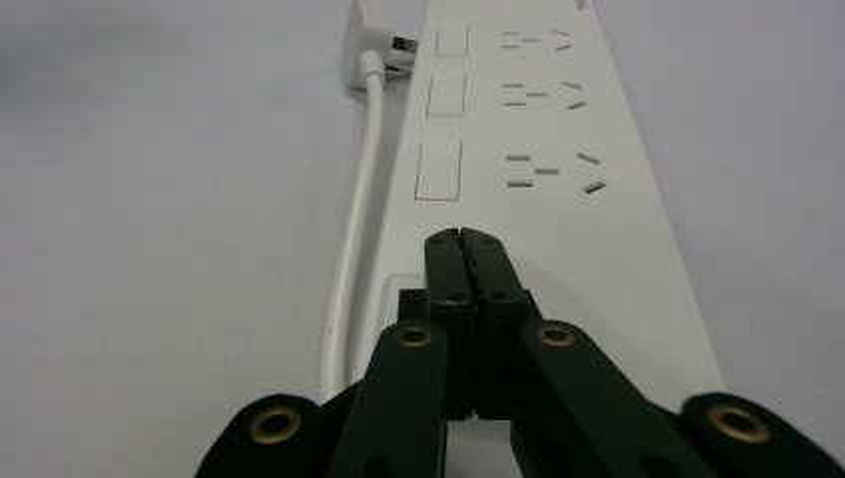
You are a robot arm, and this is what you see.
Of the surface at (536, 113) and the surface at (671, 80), the surface at (671, 80) is lower.
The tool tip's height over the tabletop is 3.1cm.
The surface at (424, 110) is 2.5cm above the tabletop.
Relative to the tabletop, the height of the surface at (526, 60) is 2.5cm.
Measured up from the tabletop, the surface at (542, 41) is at 2.5cm.
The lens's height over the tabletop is 12.3cm.
